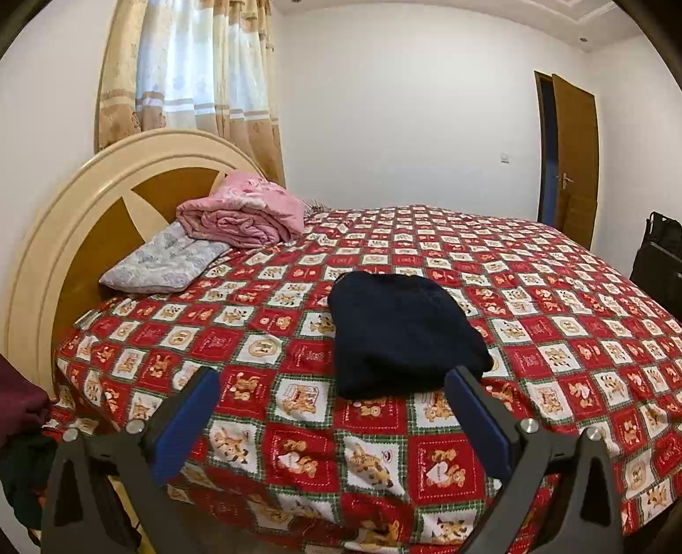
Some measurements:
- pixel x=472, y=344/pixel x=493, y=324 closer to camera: pixel x=472, y=344
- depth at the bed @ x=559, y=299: 0.539 m
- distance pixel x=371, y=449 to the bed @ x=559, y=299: 0.623 m
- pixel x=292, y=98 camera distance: 2.058 m
